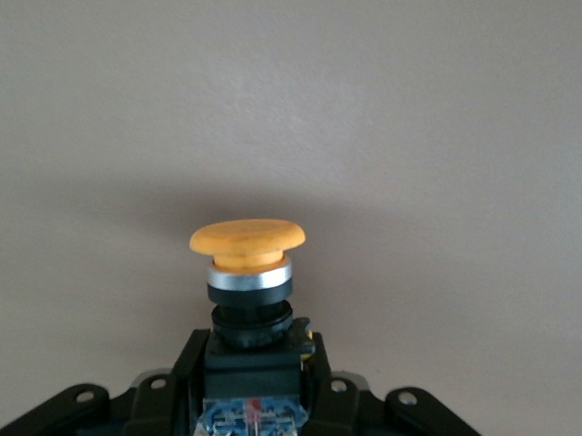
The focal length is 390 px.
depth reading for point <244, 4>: 9.3 in.
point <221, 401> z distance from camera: 5.3 in.
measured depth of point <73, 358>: 10.4 in.
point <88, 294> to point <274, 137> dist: 6.3 in.
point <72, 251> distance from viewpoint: 10.0 in.
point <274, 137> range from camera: 9.9 in.
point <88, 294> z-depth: 10.2 in.
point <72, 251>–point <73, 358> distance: 2.9 in.
